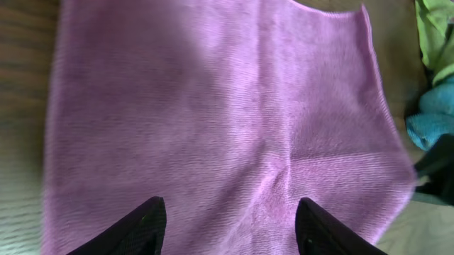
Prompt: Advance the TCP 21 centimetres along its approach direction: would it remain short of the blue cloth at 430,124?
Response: Yes.

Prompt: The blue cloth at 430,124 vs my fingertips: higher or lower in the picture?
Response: Higher.

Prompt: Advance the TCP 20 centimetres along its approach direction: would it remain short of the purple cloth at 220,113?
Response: No.

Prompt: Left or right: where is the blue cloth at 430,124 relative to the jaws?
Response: Right.

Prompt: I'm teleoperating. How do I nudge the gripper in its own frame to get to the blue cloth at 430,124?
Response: 32.7 centimetres to the right, 8.5 centimetres down, 26.4 centimetres forward.

